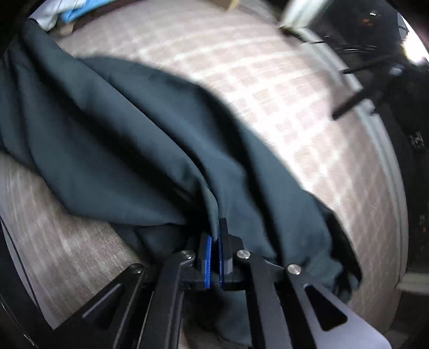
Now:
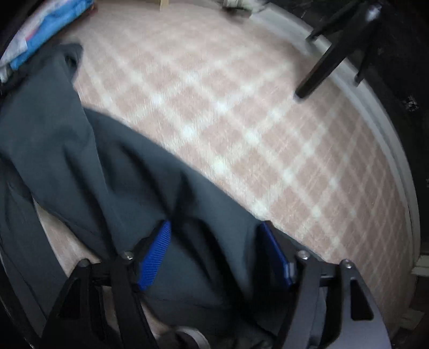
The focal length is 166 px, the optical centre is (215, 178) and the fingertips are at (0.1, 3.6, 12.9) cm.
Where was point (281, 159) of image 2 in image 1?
[321, 157]
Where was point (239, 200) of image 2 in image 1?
[296, 178]
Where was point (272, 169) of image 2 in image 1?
[316, 163]
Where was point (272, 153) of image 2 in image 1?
[316, 152]
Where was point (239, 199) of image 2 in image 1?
[297, 178]
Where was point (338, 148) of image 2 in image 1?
[354, 159]
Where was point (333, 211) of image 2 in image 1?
[347, 202]
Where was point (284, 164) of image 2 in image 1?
[323, 161]
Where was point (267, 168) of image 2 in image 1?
[313, 161]
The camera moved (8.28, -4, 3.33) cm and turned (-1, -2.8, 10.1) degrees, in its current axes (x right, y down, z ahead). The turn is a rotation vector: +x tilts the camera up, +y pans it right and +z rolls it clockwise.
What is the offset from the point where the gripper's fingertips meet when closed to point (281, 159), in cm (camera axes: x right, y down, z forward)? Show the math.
Match in image 1: (321, 157)
Lens distortion: too large to triangulate
Depth ≈ 15.2 cm
Right of the camera ≈ 6.5 cm
Down from the camera ≈ -1.9 cm
Offset = (right, down, depth) − fingertips = (6.5, -1.9, 15.2) − (0.1, 3.6, 12.9) = (6.4, -5.5, 2.3) cm
Between the fingers? no
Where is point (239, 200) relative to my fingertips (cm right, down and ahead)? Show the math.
Match in image 1: (296, 178)
Lens distortion: too large to triangulate
Depth ≈ 14.2 cm
Right of the camera = (x − centre x) × depth / focal length = (239 − 215) × 14.2 / 166 = 2.1 cm
Down from the camera = (y − centre y) × depth / focal length = (200 − 178) × 14.2 / 166 = 1.9 cm
Offset = (right, down, depth) − fingertips = (2.1, 1.9, 14.2) − (0.1, 3.6, 12.9) = (2.0, -1.7, 1.3) cm
Between the fingers? no
